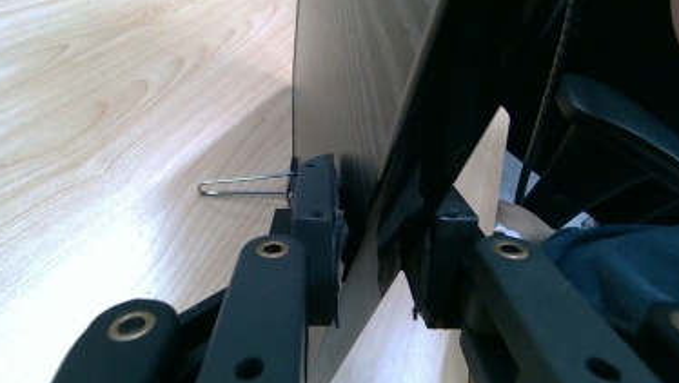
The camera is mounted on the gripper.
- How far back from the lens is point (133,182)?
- 26.9 centimeters.
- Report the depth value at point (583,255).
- Approximately 34.1 centimeters.
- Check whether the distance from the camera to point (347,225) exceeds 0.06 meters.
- Yes.
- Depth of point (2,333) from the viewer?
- 19.3 centimeters or so.
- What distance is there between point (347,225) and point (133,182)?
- Roughly 22.5 centimeters in a straight line.
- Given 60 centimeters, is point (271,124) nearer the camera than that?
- Yes.
